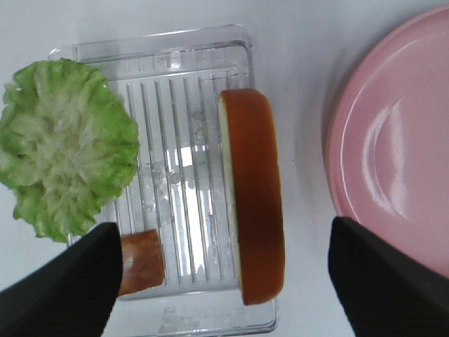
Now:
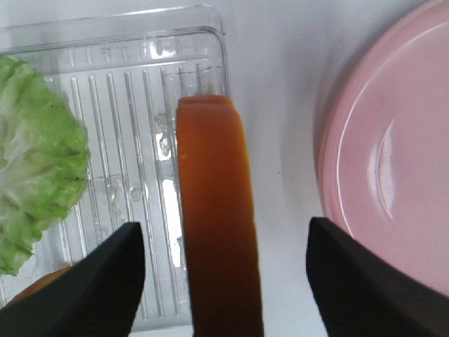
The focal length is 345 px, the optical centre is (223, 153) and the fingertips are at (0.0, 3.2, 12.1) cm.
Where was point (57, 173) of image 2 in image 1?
[115, 159]
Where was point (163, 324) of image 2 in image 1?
[196, 289]
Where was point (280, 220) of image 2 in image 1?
[294, 199]
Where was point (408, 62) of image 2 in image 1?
[398, 68]
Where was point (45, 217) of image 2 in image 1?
[104, 195]
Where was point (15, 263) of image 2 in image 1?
[83, 228]
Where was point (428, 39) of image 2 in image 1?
[414, 49]
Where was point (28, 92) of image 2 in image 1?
[96, 93]
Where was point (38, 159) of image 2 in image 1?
[101, 146]
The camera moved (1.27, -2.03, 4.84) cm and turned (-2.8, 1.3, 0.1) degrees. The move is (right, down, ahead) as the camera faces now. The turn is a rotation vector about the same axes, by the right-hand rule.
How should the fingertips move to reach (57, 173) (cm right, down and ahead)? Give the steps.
Match in image 1: (115, 159)
Lens distortion: small
Without the rotation = (115, 159) rotated by (2.8, -1.3, -0.1) degrees = (106, 142)
Parallax in x = 106 - 57 = 49 px
Pixels from centre = 106 - 223 = -117 px
Depth = (focal length * move right - pixels from centre * move ahead) / parallax = (345 * 1.27 - (-117) * 4.84) / 49 = (438.15 - (-566.28)) / 49 = 1004.43 / 49 = 20.5 cm
Right of the camera = (x - centre x) * depth / focal length = (57 - 223) * 20.5 / 345 = -9.9 cm
Down from the camera = (y - centre y) * depth / focal length = (173 - 153) * 20.5 / 345 = 1.2 cm
From the fingertips = (right, down, depth) - fingertips = (-9.9, 1.2, 20.5) - (0.0, 3.2, 12.1) = (-9.9, -2.0, 8.4) cm
If I closed now, would that point be between the fingertips? no
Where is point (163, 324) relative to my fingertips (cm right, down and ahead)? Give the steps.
Match in image 1: (196, 289)
Lens distortion: small
Without the rotation = (196, 289) rotated by (2.8, -1.3, -0.1) degrees = (189, 270)
Parallax in y = 270 - 324 = -54 px
Pixels from centre = 270 - 153 = 117 px
Depth = (focal length * move down - pixels from centre * move ahead) / parallax = (345 * (-2.03) - 117 * 4.84) / (-54) = (-700.35 - 566.28) / (-54) = -1266.63 / (-54) = 23.5 cm
Right of the camera ~ -4.0 cm
Down from the camera ~ 11.5 cm
From the fingertips = (right, down, depth) - fingertips = (-4.0, 11.5, 23.5) - (0.0, 3.2, 12.1) = (-4.0, 8.3, 11.4) cm
If I closed now, would that point be between the fingertips? no
